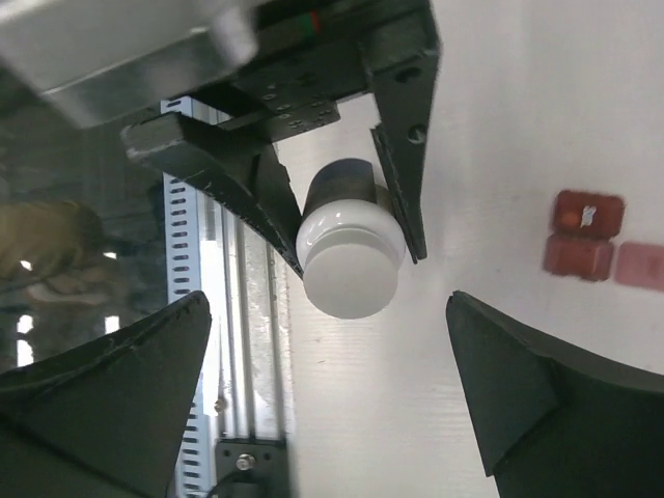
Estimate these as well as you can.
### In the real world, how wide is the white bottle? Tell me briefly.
roughly 4.7 centimetres

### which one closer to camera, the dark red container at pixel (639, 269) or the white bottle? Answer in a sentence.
It's the white bottle.

